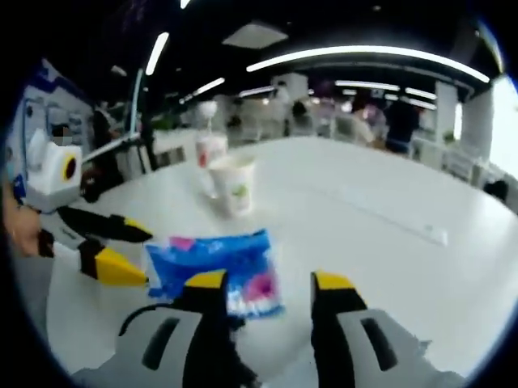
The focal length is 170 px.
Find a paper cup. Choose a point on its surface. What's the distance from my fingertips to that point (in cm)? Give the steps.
Where the fingertips would meet: at (280, 267), depth ≈ 12.8 cm
Paper cup: at (231, 171), depth ≈ 21.6 cm
Forward = object depth − fingertip depth = 21.6 − 12.8 = 8.8 cm
Right of the fingertips ≈ -5.6 cm
Down from the fingertips ≈ -8.8 cm
Straight-line distance = √(forward² + right² + down²) = √(8.8² + (-5.6)² + (-8.8)²) = 13.6 cm
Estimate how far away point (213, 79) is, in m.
3.99
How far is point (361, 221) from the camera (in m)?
0.23
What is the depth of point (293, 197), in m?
0.31
